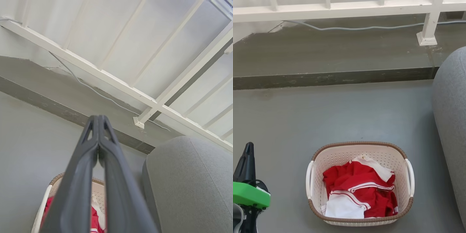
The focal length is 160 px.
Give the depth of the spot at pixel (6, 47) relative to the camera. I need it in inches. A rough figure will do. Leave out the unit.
27
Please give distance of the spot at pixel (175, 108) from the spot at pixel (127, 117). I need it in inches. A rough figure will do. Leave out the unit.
17
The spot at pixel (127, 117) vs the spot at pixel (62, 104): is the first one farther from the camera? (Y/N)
Y
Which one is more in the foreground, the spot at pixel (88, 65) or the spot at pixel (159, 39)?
spot at pixel (88, 65)
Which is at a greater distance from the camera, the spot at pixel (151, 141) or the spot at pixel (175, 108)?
spot at pixel (175, 108)
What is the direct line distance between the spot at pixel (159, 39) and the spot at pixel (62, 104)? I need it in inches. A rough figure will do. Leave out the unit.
26
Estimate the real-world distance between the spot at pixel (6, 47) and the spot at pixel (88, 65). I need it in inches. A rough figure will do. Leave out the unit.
16
